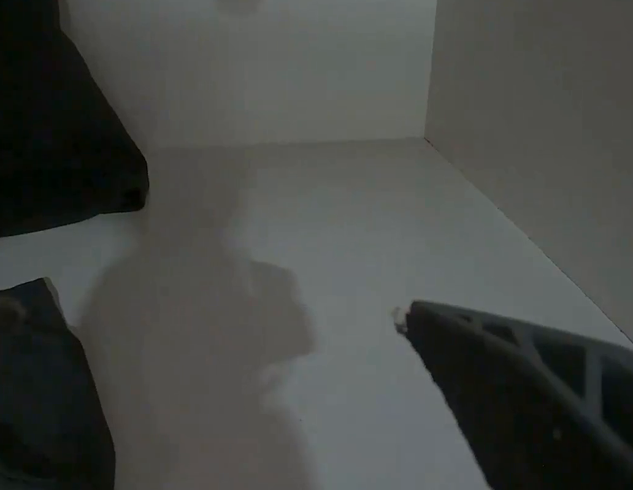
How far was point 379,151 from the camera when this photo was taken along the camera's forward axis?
2.328ft

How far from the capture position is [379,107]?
72.3 centimetres

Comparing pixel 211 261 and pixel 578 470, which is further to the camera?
pixel 211 261

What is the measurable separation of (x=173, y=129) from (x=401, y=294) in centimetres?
36.3

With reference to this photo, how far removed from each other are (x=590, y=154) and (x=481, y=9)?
0.210 metres

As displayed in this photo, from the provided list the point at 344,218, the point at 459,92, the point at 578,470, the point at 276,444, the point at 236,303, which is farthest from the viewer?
the point at 459,92

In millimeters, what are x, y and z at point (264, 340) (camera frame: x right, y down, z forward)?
(-34, 65, 411)

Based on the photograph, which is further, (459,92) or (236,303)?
(459,92)

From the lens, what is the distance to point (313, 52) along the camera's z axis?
67.2 cm

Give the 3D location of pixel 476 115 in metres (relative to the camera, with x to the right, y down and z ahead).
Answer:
(0.166, -0.129, 0.617)

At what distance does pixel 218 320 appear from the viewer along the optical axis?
42.5cm

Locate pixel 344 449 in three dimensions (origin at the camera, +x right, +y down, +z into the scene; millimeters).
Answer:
(16, 110, 336)

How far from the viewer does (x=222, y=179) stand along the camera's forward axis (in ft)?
2.059

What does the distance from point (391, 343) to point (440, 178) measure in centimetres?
28.0

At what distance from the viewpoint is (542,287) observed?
0.481 meters

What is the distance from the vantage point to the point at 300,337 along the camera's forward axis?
41.6 centimetres

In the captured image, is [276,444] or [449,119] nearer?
[276,444]

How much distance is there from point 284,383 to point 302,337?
1.81 inches

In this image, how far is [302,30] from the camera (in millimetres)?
656

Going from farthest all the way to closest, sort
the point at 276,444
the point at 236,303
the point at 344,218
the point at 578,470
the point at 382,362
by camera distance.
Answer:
the point at 344,218 → the point at 236,303 → the point at 382,362 → the point at 276,444 → the point at 578,470

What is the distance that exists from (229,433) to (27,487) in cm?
10.9

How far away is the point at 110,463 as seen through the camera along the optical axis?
310 mm

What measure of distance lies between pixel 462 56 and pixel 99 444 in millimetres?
512
